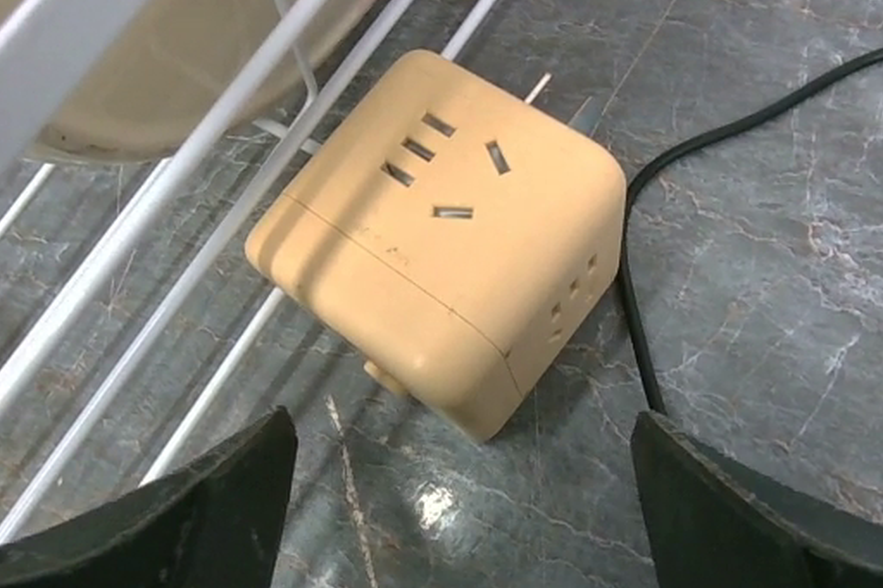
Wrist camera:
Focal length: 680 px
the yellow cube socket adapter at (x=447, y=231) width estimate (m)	0.064
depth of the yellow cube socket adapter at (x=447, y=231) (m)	0.122
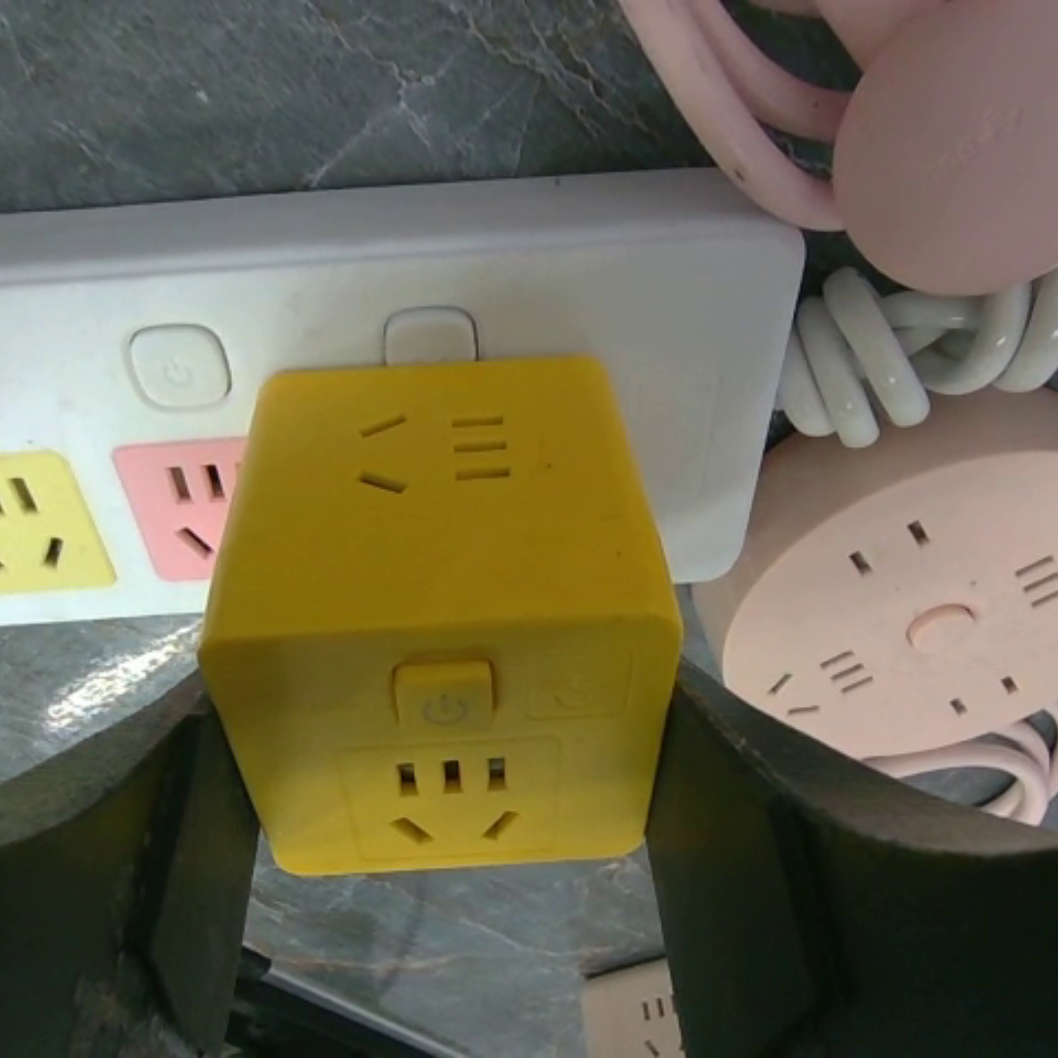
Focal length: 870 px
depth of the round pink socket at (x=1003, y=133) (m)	0.105
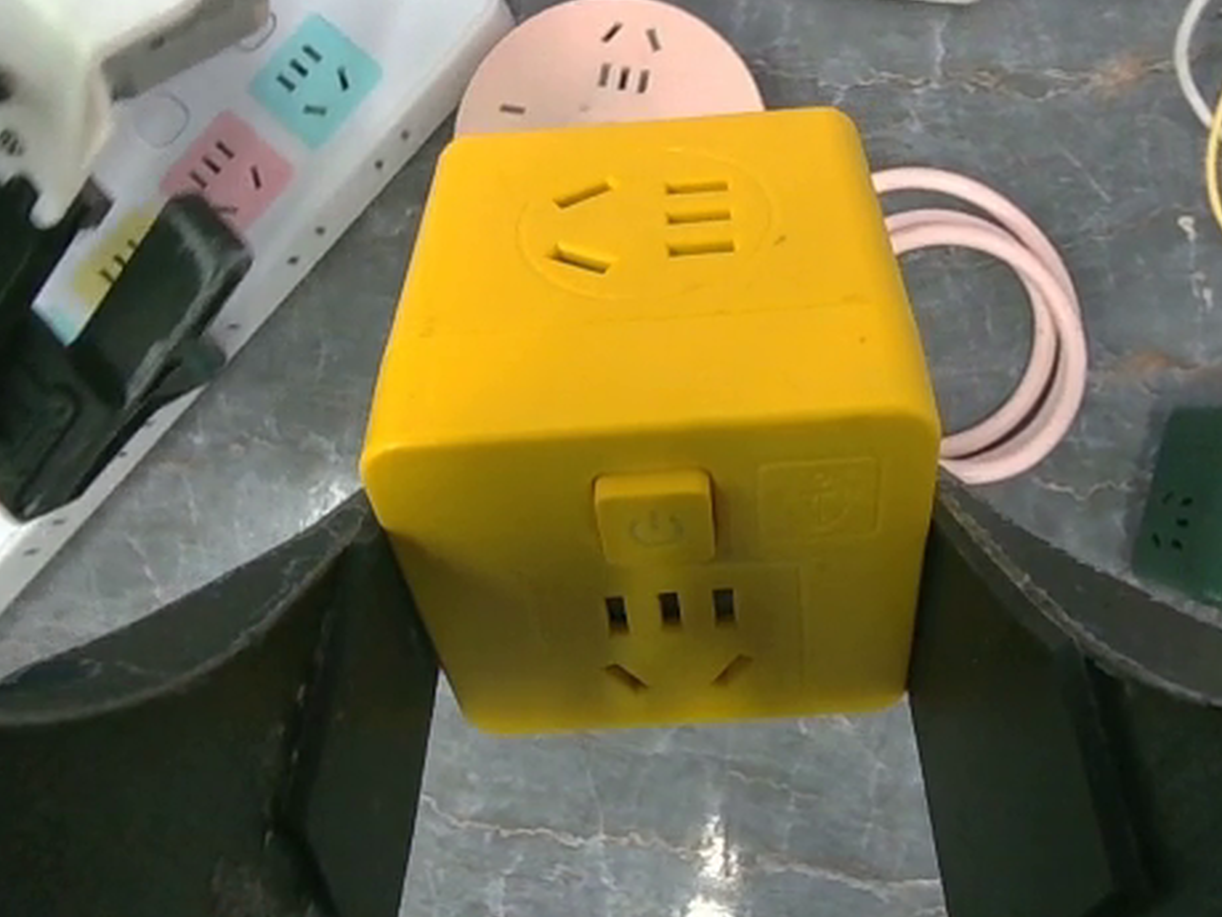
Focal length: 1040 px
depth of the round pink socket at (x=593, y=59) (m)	0.331
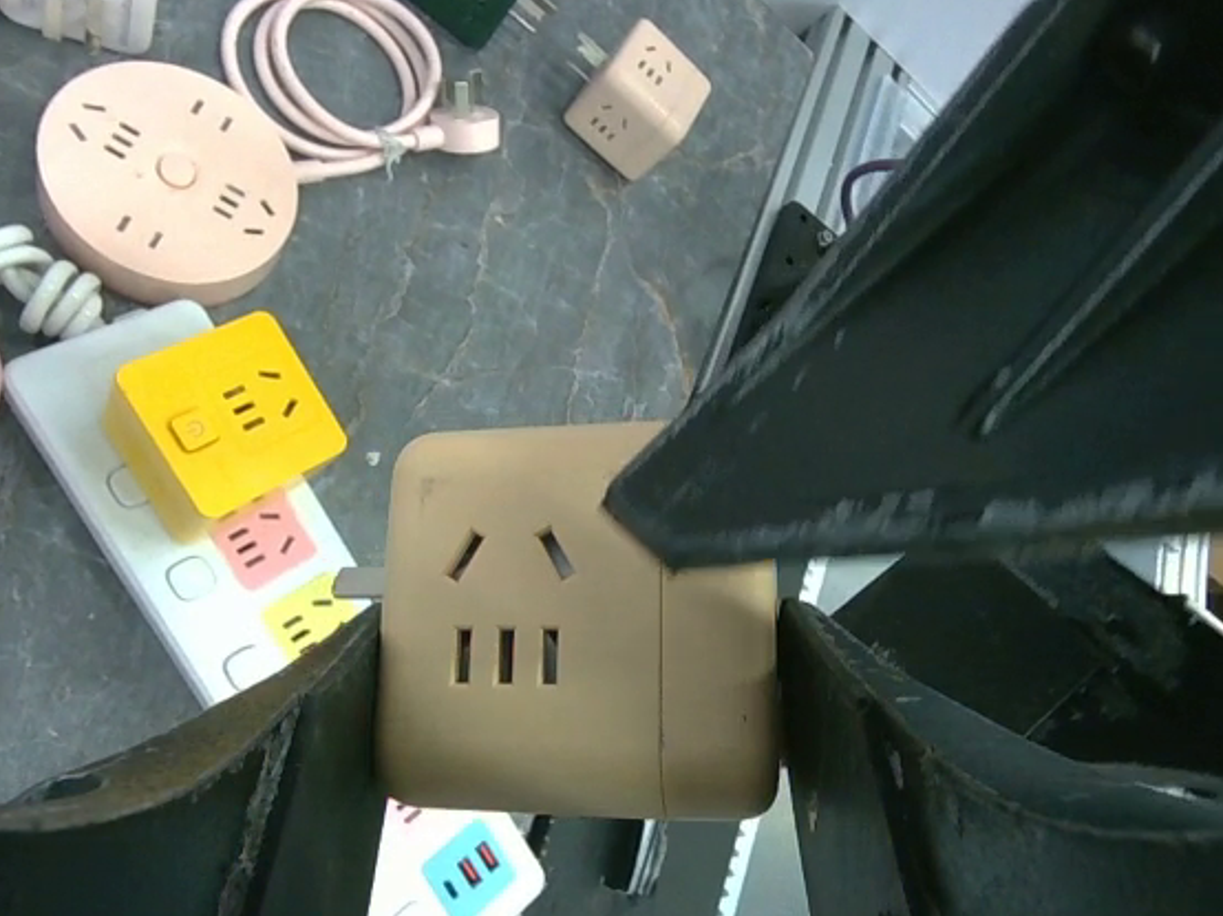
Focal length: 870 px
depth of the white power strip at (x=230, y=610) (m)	0.340
